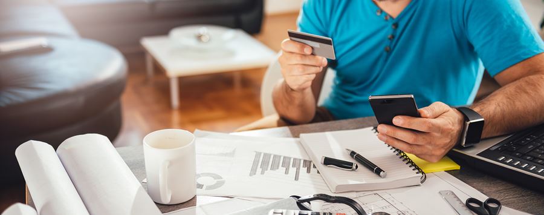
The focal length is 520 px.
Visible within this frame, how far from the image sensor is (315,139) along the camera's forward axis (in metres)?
0.97

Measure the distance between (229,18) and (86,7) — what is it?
3.11 ft

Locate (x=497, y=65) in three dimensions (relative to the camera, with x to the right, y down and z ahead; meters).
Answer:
(0.49, -0.09, 1.12)

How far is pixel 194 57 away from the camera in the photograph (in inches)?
109

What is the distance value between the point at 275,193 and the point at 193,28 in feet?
7.86

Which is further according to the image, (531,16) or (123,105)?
(531,16)

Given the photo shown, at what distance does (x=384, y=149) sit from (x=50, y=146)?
568mm

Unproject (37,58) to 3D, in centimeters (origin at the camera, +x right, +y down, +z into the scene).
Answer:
(-97, -20, 215)

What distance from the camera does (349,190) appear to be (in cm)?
83

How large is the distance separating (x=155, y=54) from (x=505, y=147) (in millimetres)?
2173

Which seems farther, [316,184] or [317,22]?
[317,22]

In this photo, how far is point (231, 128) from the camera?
2504mm

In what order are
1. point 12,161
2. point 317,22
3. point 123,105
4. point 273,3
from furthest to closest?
point 273,3 > point 123,105 > point 12,161 > point 317,22

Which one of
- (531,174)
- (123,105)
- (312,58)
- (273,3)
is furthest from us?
(273,3)

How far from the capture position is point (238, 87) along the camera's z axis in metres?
3.04

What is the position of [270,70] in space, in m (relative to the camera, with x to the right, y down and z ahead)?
(0.00, -0.11, 1.51)

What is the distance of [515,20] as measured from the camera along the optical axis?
3.63 ft

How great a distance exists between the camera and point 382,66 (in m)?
1.30

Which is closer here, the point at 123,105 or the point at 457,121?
the point at 457,121

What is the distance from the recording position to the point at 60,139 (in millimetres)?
1929

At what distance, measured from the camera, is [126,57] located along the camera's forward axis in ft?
11.6

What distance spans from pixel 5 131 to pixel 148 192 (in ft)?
4.06

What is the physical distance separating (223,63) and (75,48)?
74 centimetres
